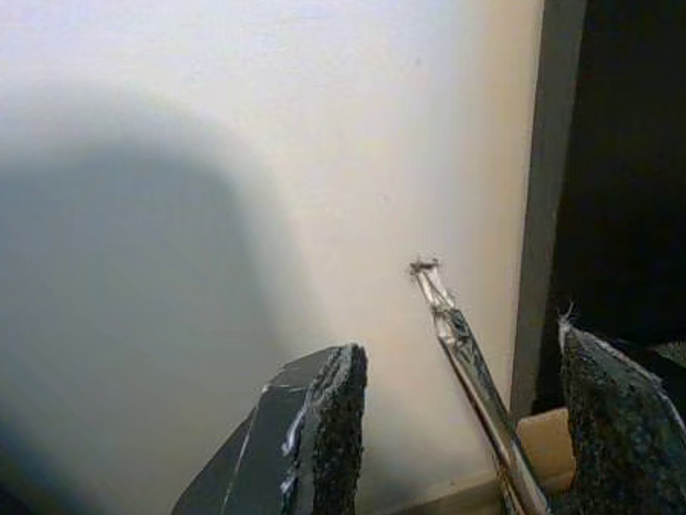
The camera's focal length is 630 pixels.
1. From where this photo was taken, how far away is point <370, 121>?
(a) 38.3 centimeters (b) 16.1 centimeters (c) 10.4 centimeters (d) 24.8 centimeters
a
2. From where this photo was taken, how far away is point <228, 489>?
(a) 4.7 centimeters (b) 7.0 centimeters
b
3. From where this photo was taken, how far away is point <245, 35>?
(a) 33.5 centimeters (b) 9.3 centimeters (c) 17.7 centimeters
a
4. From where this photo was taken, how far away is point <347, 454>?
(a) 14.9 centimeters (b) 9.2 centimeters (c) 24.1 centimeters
b
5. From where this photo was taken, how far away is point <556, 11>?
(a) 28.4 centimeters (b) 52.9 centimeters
a
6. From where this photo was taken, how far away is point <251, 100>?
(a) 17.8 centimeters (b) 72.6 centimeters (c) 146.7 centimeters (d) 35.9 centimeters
d
